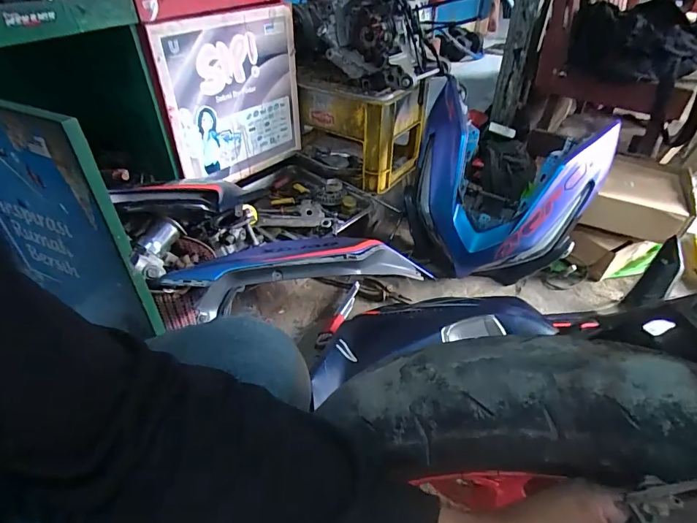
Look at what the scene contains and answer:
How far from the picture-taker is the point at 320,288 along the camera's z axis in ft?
3.469

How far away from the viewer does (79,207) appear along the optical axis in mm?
507

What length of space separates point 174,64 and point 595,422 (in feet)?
3.059

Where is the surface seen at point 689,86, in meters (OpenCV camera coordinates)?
(0.939, -0.482, 1.144)

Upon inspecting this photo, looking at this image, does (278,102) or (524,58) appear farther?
(524,58)

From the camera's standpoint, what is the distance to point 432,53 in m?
1.110

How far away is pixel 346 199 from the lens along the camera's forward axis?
1101 mm

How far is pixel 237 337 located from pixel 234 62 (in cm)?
80.3

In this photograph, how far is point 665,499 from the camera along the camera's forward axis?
0.761 feet

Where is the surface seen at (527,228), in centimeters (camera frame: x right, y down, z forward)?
(42.7, -7.8, 99.3)

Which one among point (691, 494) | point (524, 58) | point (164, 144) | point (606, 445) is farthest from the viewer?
point (524, 58)

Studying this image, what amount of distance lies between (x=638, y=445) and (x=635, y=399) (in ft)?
0.092

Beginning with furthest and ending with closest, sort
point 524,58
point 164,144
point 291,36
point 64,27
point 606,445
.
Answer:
point 524,58 → point 291,36 → point 164,144 → point 64,27 → point 606,445

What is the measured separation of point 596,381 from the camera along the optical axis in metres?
0.279

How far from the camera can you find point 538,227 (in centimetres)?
98.7

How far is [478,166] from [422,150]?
1.075 ft

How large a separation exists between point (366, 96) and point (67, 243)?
2.612ft

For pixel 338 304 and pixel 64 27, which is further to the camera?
pixel 338 304

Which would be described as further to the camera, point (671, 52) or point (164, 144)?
point (671, 52)

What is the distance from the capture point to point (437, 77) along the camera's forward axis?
3.679 feet

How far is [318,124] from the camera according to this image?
48.11 inches

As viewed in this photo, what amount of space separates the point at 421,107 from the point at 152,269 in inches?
34.33

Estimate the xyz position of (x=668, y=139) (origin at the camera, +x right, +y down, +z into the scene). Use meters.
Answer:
(1.014, -0.385, 1.315)
